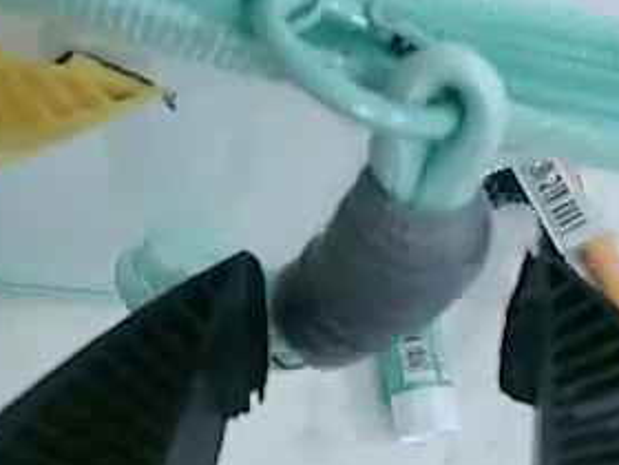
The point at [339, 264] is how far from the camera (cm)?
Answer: 12.8cm.
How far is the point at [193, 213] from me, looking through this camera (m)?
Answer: 0.308m.
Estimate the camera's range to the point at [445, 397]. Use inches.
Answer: 11.7in.
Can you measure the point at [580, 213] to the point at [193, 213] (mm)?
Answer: 130mm.
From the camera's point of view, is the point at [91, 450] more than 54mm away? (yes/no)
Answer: Yes.
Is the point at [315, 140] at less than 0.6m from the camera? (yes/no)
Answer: Yes.
